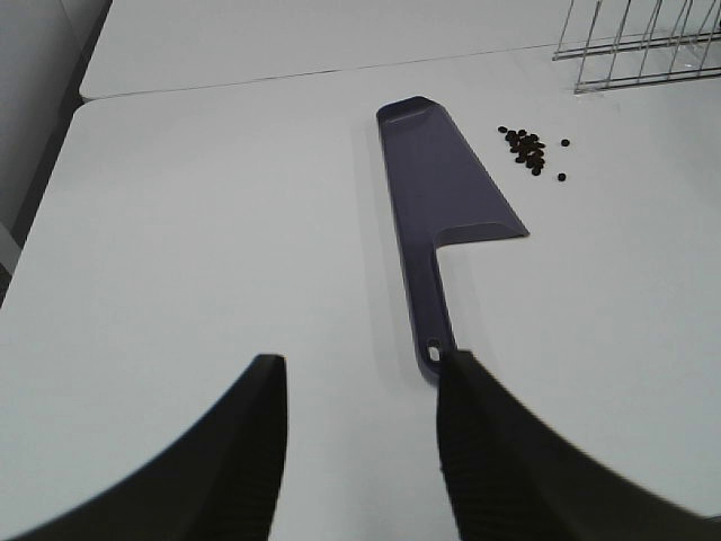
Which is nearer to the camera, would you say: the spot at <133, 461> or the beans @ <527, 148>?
It looks like the spot at <133, 461> is nearer.
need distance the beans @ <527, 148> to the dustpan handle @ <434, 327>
They're about 0.185 m apart.
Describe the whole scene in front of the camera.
A dark dustpan lies on a white surface, with a small scatter of dark, bean-like bits to the right of its pan. Part of a metal wire rack or basket shows at the top right. Two black gripper fingers reach in from the bottom edge.
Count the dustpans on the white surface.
There is one dustpan.
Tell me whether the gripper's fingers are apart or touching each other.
Apart
